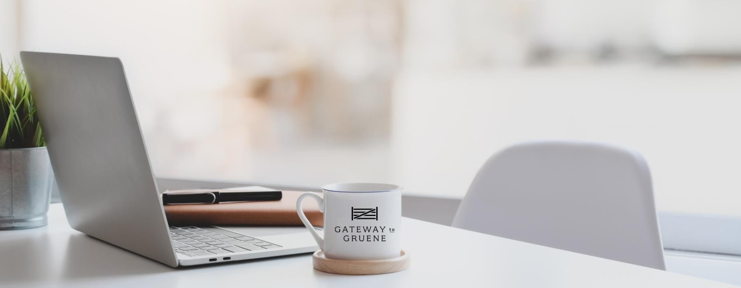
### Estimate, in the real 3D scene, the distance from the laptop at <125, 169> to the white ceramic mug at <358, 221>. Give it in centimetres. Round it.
Approximately 23 cm.

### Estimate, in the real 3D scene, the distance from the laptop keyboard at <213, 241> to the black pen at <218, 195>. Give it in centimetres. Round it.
Approximately 15 cm.

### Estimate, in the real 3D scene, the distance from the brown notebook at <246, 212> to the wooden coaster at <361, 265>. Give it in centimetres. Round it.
Approximately 26 cm.

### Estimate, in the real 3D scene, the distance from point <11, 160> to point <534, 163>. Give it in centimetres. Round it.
Approximately 69 cm.

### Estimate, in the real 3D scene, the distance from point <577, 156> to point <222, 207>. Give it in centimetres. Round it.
Approximately 50 cm.

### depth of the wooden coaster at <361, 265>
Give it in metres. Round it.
Approximately 0.98 m.

